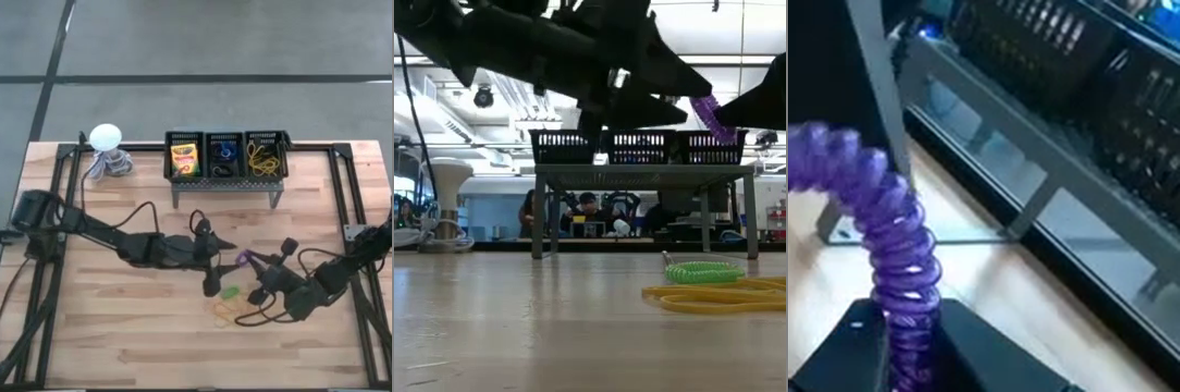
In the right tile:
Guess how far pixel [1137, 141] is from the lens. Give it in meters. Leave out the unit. 0.294
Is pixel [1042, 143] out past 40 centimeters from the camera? no
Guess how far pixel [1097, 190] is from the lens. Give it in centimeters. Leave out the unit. 29.3
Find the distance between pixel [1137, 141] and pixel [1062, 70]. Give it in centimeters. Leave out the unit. 5.2
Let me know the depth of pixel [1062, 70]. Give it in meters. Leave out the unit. 0.321
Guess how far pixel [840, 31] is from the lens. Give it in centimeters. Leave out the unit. 14.1
